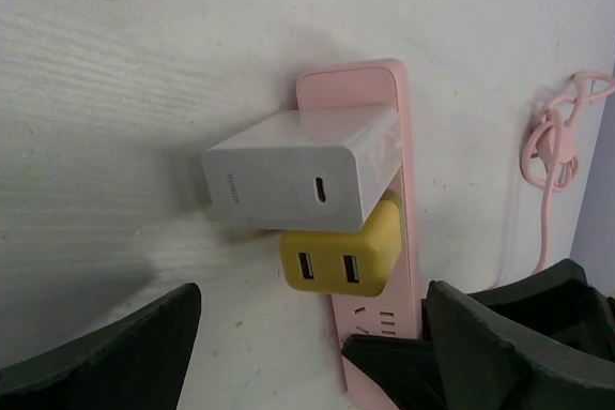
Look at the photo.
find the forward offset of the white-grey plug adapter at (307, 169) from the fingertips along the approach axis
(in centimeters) Approximately 1.4 cm.
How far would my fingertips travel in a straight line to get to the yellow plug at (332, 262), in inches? 0.5 in, roughly.
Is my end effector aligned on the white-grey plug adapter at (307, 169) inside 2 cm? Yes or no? no
